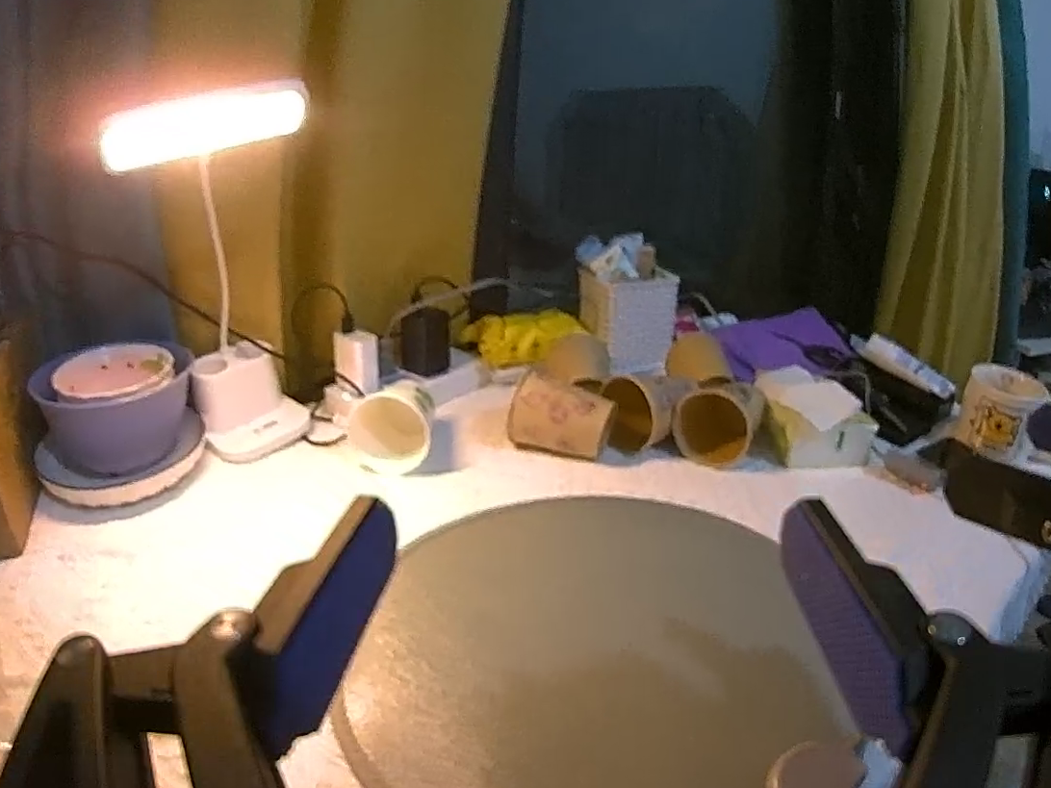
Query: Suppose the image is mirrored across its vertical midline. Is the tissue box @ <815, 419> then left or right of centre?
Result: Left
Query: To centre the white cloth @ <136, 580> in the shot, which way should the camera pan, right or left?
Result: Left
